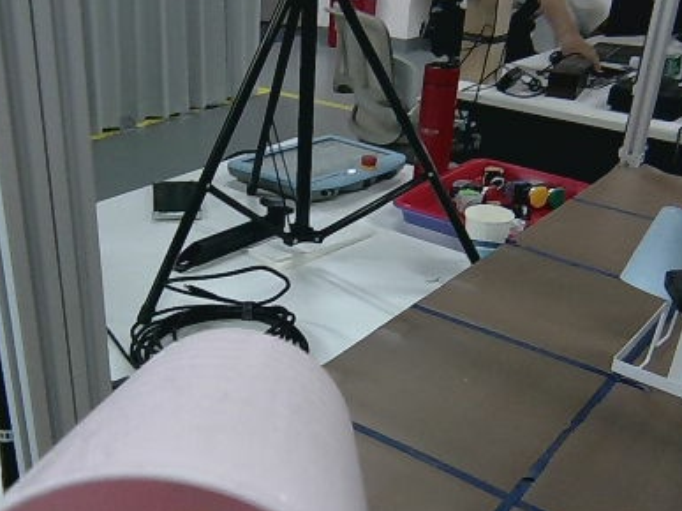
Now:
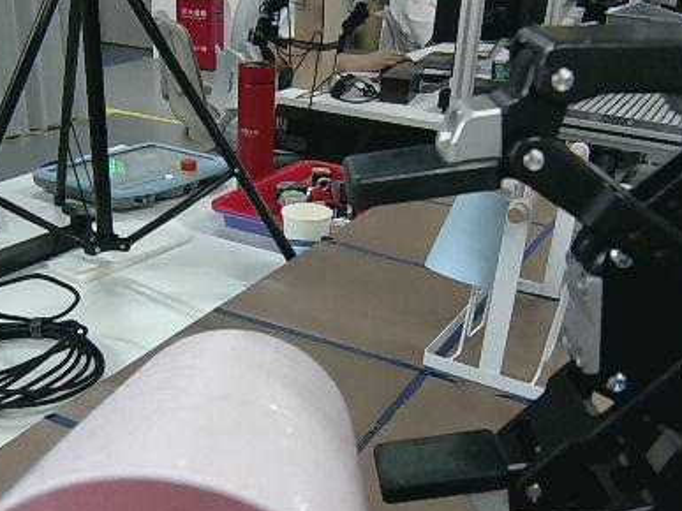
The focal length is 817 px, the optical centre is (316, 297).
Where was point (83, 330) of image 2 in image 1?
[291, 317]
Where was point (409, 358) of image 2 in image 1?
[598, 363]
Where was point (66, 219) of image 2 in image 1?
[263, 209]
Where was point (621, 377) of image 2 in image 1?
moved
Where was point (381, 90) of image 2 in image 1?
[548, 85]
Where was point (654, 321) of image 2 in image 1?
moved
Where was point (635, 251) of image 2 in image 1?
moved
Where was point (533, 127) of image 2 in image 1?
moved
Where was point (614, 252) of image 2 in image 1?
moved
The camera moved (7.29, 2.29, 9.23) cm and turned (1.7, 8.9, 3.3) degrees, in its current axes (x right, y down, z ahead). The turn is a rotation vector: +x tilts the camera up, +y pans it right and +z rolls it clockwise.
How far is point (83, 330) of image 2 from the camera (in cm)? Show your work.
Same point in image 1: (291, 317)
Lens distortion: small
With the camera's turn undone = (291, 317) rotated by (-1.7, -8.9, -3.3) degrees = (164, 347)
Shift in x = 164 - 83 = 81 px
Pixels from centre = 164 - 316 = -152 px
Depth = (focal length · move right - pixels from centre · move ahead) / shift = (817 · 7.29 - (-152) · 9.23) / 81 = (5955.93 - (-1402.96)) / 81 = 7358.89 / 81 = 90.9 cm
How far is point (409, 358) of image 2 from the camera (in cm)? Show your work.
Same point in image 1: (598, 363)
Lens distortion: small
With the camera's turn undone = (598, 363) rotated by (-1.7, -8.9, -3.3) degrees = (467, 372)
Shift in x = 467 - 409 = 58 px
Pixels from centre = 467 - 316 = 151 px
Depth = (focal length · move right - pixels from centre · move ahead) / shift = (817 · 7.29 - 151 · 9.23) / 58 = (5955.93 - 1393.73) / 58 = 4562.2 / 58 = 78.7 cm
